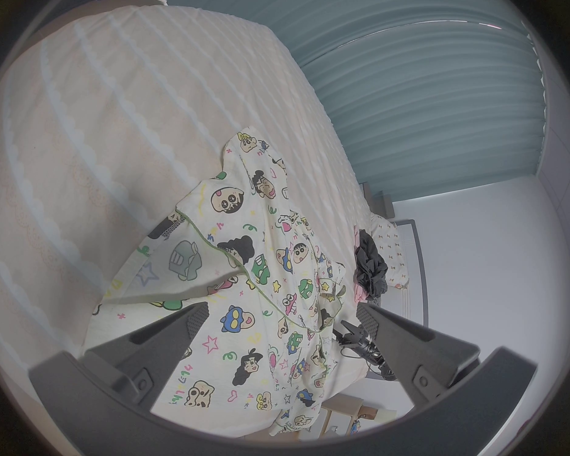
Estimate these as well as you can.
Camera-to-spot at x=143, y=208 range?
about 13.0 centimetres
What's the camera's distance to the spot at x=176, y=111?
about 16.3 centimetres
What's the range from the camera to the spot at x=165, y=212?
about 15.0 centimetres
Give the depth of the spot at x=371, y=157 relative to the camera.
about 129.7 centimetres
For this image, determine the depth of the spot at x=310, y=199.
about 44.5 centimetres
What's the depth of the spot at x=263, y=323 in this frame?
about 23.2 centimetres
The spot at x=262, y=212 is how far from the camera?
about 26.3 centimetres
